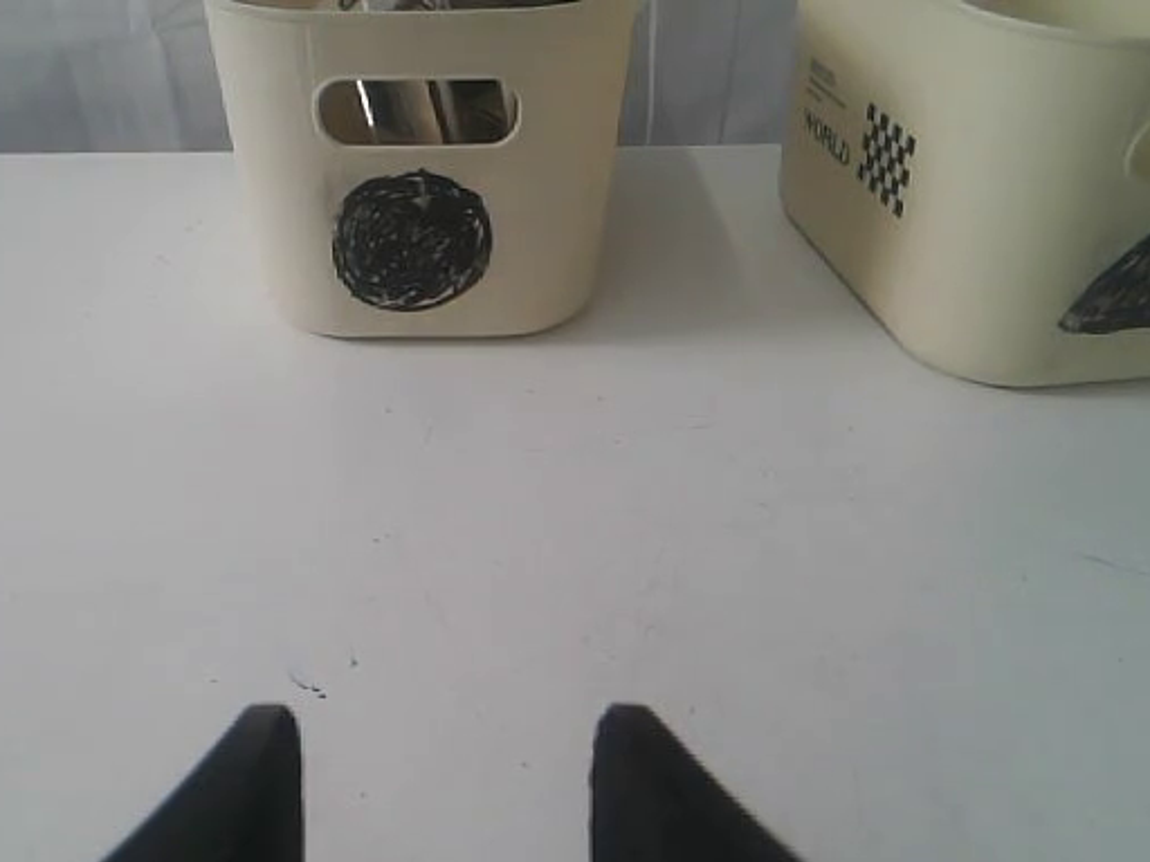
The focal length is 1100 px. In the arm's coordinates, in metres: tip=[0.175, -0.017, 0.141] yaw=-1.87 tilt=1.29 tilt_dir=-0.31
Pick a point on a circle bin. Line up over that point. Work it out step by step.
Circle bin: at (414, 135)
Spot straight below the gripper: below the picture
Offset right in the picture ≈ -0.007 m
Offset up in the picture ≈ 0.363 m
Picture right, in the arm's axes = (cos(yaw), sin(yaw)) = (cos(-1.87), sin(-1.87)) = (-0.295, -0.956)
Picture up, in the arm's axes = (-sin(yaw), cos(yaw)) = (0.956, -0.295)
Move = offset right · picture right + offset up · picture up = -0.007 · (-0.295, -0.956) + 0.363 · (0.956, -0.295) = (0.349, -0.100) m
Goal = tip + move = (0.175, -0.017) + (0.349, -0.100) = (0.524, -0.117) m
Length of the move = √(0.349² + (-0.100)²) = 0.363 m
Lined up before the move (within 0.02 m)? 0.363 ≥ 0.02, so no
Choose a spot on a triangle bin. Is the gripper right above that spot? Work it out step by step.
Triangle bin: at (975, 203)
Spot straight below the gripper: below the picture
Offset right in the picture ≈ 0.203 m
Offset up in the picture ≈ 0.320 m
Picture right, in the arm's axes = (cos(yaw), sin(yaw)) = (cos(-1.87), sin(-1.87)) = (-0.295, -0.956)
Picture up, in the arm's axes = (-sin(yaw), cos(yaw)) = (0.956, -0.295)
Move = offset right · picture right + offset up · picture up = 0.203 · (-0.295, -0.956) + 0.320 · (0.956, -0.295) = (0.246, -0.288) m
Goal = tip + move = (0.175, -0.017) + (0.246, -0.288) = (0.421, -0.305) m
Length of the move = √(0.246² + (-0.288)²) = 0.379 m
Lined up (within 0.02 m)? 0.379 ≥ 0.02, so no
